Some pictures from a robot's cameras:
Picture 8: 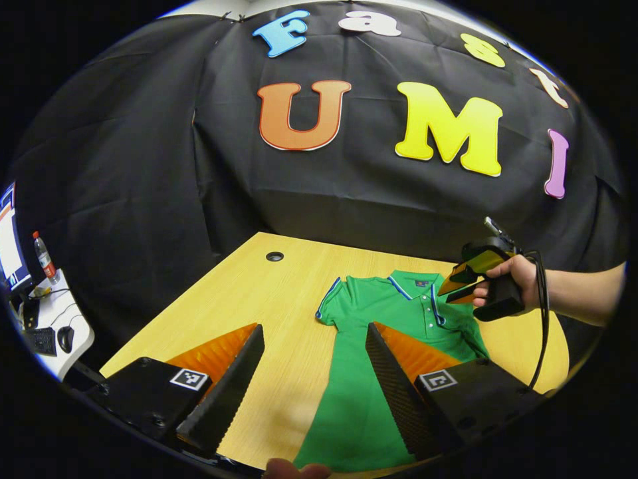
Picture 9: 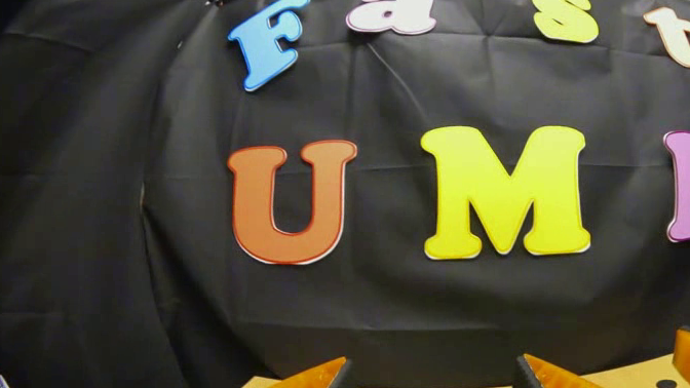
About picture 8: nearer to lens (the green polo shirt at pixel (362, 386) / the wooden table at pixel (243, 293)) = green polo shirt
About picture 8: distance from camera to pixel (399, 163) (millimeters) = 535
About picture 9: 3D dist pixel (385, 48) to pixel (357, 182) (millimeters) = 362
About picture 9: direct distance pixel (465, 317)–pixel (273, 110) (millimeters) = 664
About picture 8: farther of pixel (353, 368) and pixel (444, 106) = pixel (444, 106)
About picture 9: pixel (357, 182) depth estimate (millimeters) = 668
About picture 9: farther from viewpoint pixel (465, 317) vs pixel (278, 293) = pixel (278, 293)
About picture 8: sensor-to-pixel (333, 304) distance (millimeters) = 434
